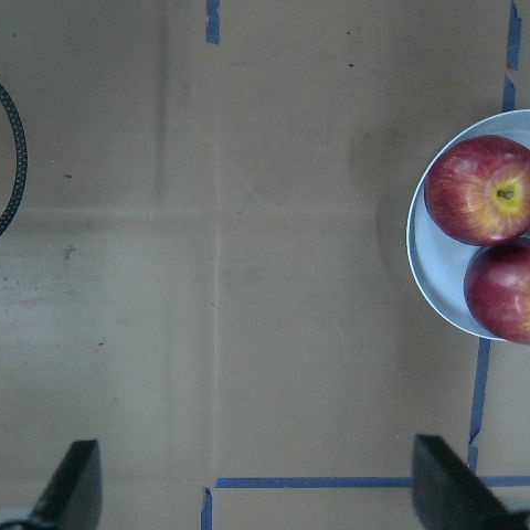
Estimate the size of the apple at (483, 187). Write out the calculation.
True span: about 7.7 cm
Edge pixels: (447, 151), (526, 230)
Span in the image = sqrt((526 - 447)^2 + (230 - 151)^2) = 112 px
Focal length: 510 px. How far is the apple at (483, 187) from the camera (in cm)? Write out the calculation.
Depth = focal length * true span / span in the image = 510 * 7.7 / 112 = 35.1 cm
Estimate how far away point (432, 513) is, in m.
0.133
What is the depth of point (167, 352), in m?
0.431
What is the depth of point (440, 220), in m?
0.373
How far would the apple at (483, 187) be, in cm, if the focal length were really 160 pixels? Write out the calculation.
Depth = focal length * true span / span in the image = 160 * 7.7 / 112 = 11.0 cm
